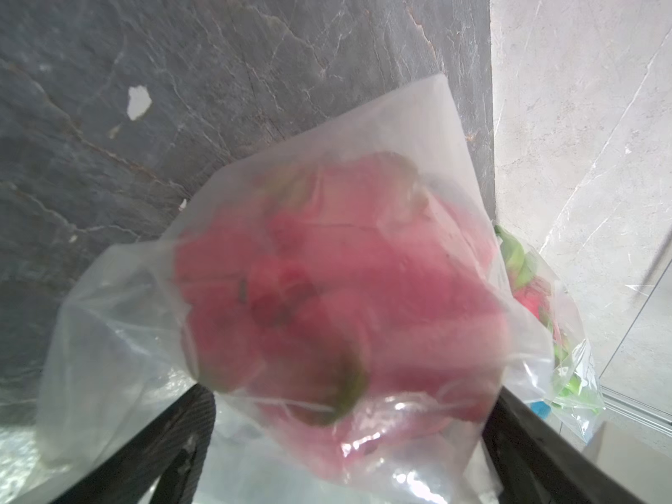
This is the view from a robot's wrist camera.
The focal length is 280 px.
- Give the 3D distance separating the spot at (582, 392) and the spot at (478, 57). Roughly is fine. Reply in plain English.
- Straight line: 354 mm.
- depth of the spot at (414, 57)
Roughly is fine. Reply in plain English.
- 196 mm.
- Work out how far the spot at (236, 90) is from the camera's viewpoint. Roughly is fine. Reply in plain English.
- Depth: 112 mm.
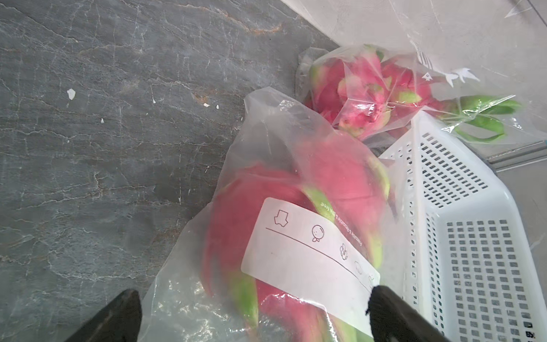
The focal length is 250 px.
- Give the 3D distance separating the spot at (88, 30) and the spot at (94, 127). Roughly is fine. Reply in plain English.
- Straight line: 103 mm.
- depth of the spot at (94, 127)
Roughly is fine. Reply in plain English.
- 214 mm.
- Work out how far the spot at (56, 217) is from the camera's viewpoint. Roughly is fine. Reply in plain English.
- Depth: 182 mm.
